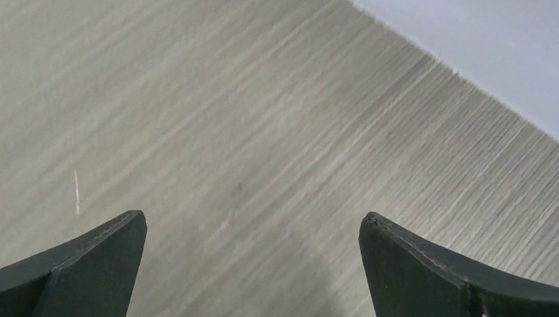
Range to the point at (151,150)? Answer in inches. about 9.4 inches
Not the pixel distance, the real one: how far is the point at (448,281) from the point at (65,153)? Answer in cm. about 24.0 centimeters
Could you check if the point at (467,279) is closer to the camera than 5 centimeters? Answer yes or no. no
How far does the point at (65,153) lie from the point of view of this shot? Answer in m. about 0.238 meters
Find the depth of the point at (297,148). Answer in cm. about 23.7 centimeters
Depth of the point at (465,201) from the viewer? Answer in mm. about 220 millimeters
